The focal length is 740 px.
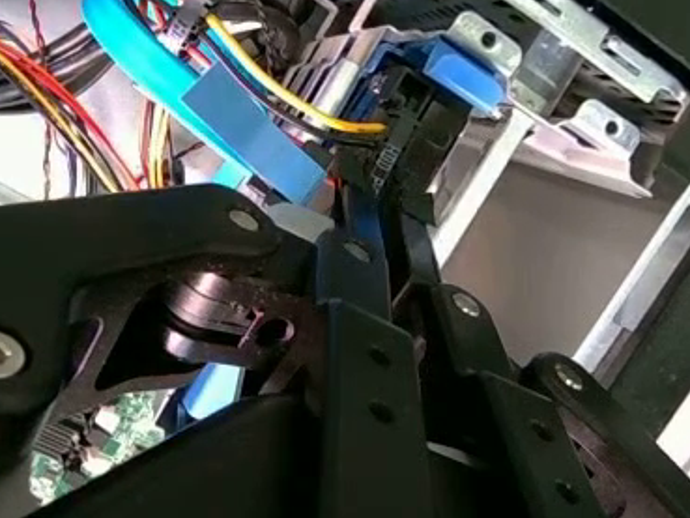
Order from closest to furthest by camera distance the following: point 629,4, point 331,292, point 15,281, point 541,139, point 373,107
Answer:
point 15,281 → point 331,292 → point 629,4 → point 373,107 → point 541,139

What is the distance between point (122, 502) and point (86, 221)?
39 mm

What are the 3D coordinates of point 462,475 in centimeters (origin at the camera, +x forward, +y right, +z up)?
(9.0, 1.4, -2.6)

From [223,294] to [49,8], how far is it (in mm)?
229

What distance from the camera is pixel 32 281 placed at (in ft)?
0.26

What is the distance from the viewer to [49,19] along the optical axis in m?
0.29

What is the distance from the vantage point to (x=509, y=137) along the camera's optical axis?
0.17 metres

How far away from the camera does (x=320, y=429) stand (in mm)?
79

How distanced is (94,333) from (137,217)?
0.66 inches

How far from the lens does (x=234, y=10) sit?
0.769 ft

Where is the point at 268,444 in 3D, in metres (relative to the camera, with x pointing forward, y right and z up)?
(0.081, -0.008, -0.020)

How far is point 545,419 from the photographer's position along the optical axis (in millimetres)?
98

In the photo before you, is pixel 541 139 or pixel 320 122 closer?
pixel 320 122

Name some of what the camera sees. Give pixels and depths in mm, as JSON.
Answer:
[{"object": "disk", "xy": [449, 81], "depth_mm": 160}]

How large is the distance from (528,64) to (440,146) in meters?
0.03

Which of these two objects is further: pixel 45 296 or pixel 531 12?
pixel 531 12

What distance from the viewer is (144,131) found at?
24.4cm

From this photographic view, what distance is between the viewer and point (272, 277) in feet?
0.37
